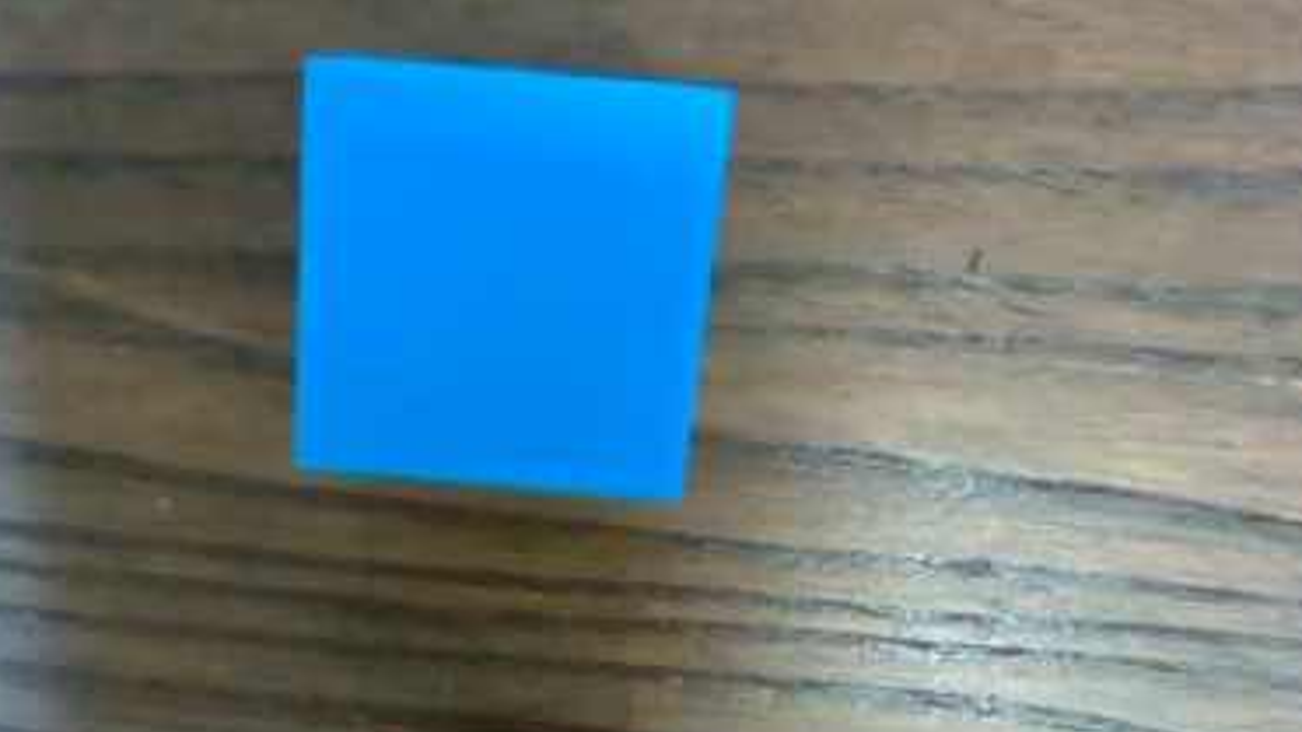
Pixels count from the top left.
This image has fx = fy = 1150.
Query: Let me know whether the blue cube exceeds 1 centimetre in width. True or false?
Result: true
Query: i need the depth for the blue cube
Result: 7.1 centimetres
